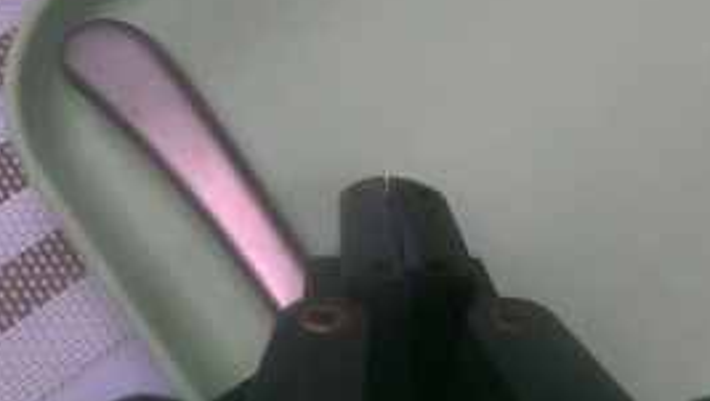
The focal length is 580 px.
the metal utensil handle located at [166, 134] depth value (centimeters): 11.3
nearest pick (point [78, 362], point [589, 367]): point [589, 367]
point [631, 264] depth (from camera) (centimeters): 11.9
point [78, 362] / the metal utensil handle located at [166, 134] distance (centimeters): 4.7
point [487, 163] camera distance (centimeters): 12.2
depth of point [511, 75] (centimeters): 12.7
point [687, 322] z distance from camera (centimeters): 11.8
